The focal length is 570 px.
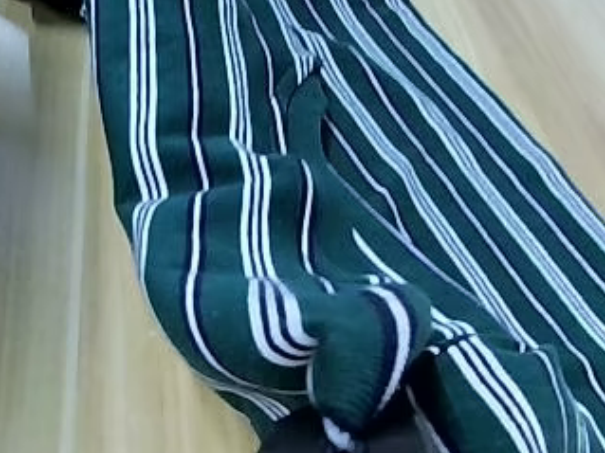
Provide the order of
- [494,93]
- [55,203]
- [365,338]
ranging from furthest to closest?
[494,93] > [55,203] > [365,338]

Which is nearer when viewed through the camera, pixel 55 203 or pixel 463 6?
pixel 55 203

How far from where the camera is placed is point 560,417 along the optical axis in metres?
0.107

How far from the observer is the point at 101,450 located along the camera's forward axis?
16.3 cm

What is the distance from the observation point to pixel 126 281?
202 mm

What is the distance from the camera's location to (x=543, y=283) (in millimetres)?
210

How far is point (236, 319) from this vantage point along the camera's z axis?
10.1 cm

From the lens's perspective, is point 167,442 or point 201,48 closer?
point 167,442

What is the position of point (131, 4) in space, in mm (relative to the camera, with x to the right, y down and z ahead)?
(-59, -76, 234)

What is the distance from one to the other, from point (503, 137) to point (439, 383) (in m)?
0.194

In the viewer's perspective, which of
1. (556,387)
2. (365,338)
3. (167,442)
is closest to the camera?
(365,338)

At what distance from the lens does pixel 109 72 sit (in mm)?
227

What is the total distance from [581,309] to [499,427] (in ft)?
0.419

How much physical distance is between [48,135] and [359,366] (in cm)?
20.3

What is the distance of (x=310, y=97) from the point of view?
0.263 meters

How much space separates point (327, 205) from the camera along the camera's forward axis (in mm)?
208

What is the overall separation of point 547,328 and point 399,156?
0.095 metres

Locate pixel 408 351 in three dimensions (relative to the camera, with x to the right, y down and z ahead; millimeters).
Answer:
(16, 19, 85)

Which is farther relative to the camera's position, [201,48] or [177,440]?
[201,48]

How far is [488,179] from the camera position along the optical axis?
24.5 centimetres

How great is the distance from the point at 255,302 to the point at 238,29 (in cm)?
17.5

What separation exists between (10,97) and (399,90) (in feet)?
0.532

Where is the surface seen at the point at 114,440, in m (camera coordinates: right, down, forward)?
(-0.054, 0.062, 0.165)
